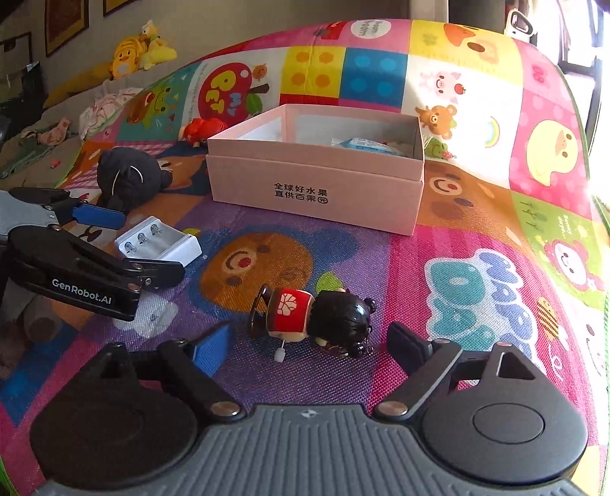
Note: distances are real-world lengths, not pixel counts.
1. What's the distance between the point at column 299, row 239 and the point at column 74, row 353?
20.1 cm
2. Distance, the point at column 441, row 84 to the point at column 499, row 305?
36.2 cm
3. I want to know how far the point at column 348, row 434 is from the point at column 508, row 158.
49.4 cm
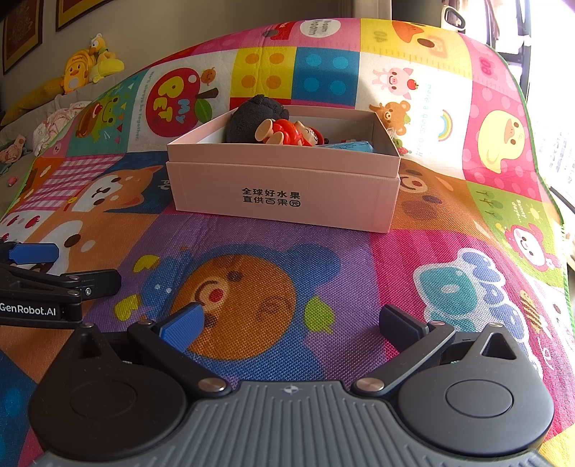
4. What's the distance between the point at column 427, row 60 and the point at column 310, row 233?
37.2 cm
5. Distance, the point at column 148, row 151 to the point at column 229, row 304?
38.4 cm
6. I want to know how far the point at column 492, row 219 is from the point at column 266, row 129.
33.9 cm
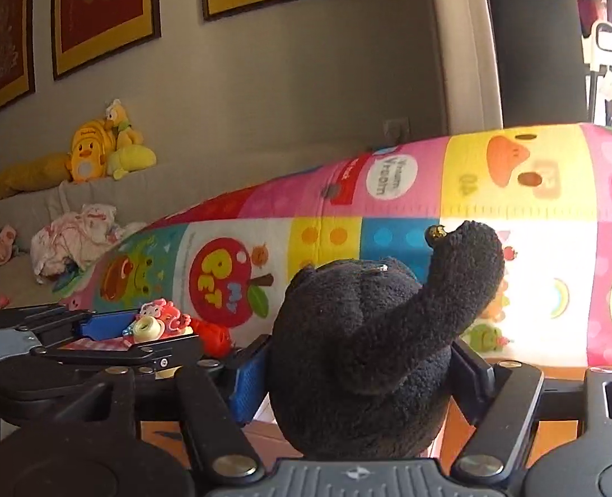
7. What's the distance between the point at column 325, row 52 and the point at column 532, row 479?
140.2 cm
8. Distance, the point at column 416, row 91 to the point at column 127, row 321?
119.1 cm
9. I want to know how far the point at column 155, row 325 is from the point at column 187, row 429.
20.4 cm
